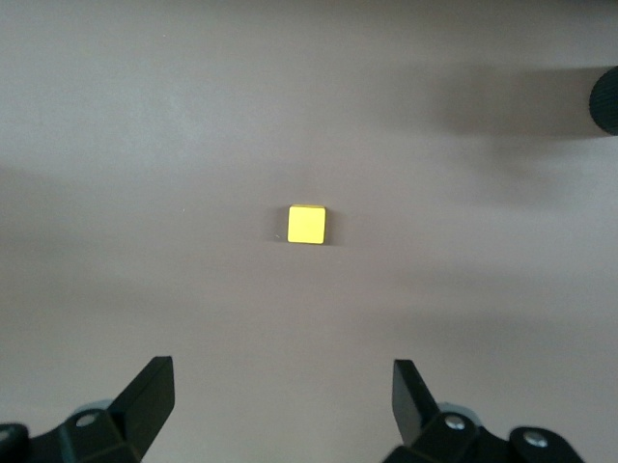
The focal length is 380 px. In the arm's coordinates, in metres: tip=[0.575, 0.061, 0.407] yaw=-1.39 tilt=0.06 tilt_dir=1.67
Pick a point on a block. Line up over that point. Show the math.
Block: pixel (306, 223)
Where the gripper would land: (316, 242)
Offset right in the picture: about -0.012 m
Offset up in the picture: about 0.034 m
Picture right, in the arm's axes = (cos(yaw), sin(yaw)) = (cos(-1.39), sin(-1.39)) = (0.180, -0.984)
Picture up, in the arm's axes = (-sin(yaw), cos(yaw)) = (0.984, 0.180)
Move = offset right * picture right + offset up * picture up = -0.012 * (0.180, -0.984) + 0.034 * (0.984, 0.180) = (0.031, 0.018) m
Goal = tip + move = (0.575, 0.061) + (0.031, 0.018) = (0.606, 0.079) m
Distance to move = sqrt(0.031^2 + 0.018^2) = 0.036 m
Lined up already (within 0.02 m)? 0.036 >= 0.02, so no
